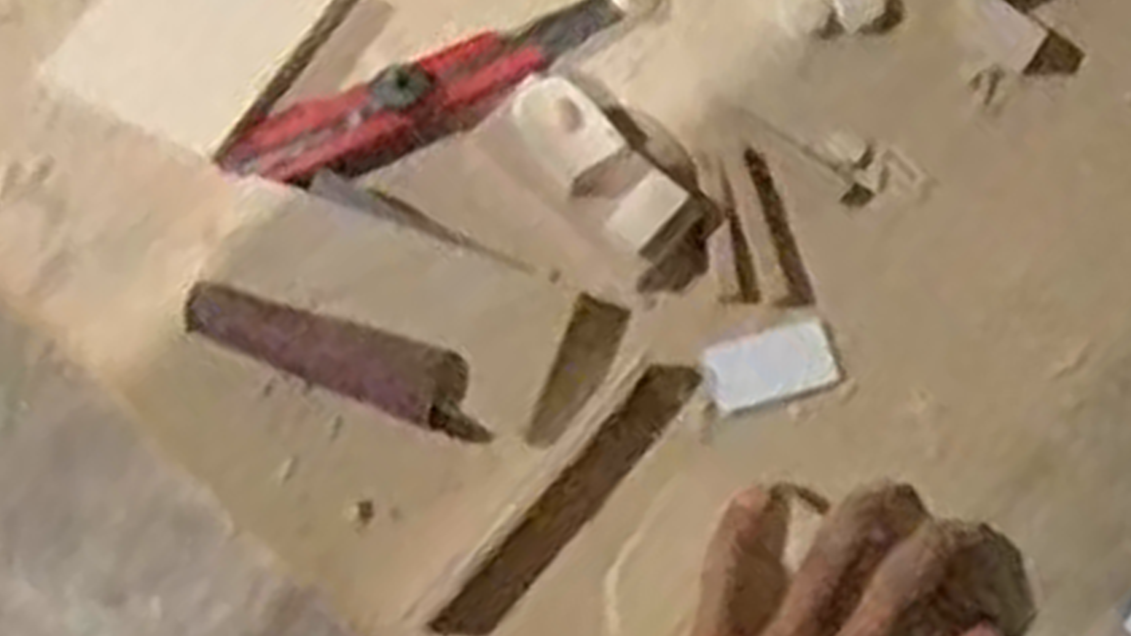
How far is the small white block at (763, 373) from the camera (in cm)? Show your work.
Opposite edges: (704, 388), (836, 346)
Physical span ≈ 5.3 cm
Span in pixels = √((836 − 704)² + (388 − 346)²) = 139 px
Focal length ≈ 1700 px
Distance from the camera = focal length × physical span / span in pixels = 1700 × 5.3 / 139 = 64.8 cm
